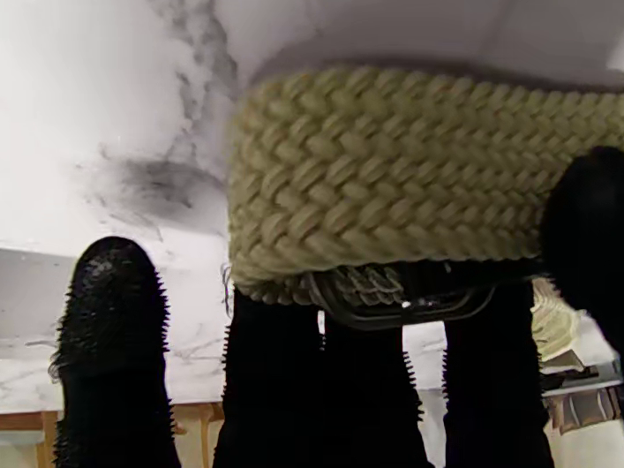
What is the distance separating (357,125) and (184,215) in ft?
0.241

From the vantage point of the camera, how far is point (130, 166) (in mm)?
116

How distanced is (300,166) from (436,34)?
0.112 feet

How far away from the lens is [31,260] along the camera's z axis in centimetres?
15.8

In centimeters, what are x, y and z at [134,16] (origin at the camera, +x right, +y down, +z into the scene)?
(-2.7, -3.3, 7.9)

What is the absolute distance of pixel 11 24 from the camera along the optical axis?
79 mm

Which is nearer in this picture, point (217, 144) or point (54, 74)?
point (54, 74)

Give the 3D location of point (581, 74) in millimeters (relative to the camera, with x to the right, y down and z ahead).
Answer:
(57, -33, 96)

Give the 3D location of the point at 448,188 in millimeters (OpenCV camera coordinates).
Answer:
(24, -8, 82)

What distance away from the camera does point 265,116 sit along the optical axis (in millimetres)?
87

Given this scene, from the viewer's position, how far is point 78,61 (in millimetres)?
86

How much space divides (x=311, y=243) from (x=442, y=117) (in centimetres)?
3.3

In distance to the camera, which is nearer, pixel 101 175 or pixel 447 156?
pixel 447 156

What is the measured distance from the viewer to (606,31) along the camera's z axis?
8.7 centimetres

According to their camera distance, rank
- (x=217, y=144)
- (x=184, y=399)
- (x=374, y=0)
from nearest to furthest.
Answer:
(x=374, y=0) < (x=217, y=144) < (x=184, y=399)

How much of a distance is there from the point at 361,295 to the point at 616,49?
2.79 inches

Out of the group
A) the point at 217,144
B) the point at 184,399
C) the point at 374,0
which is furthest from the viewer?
the point at 184,399

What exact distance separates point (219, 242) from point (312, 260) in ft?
0.276

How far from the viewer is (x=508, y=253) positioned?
0.270 feet

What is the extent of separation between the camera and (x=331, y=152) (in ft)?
0.267

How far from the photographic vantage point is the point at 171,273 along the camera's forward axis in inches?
7.10

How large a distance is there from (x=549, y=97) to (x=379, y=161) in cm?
4.1
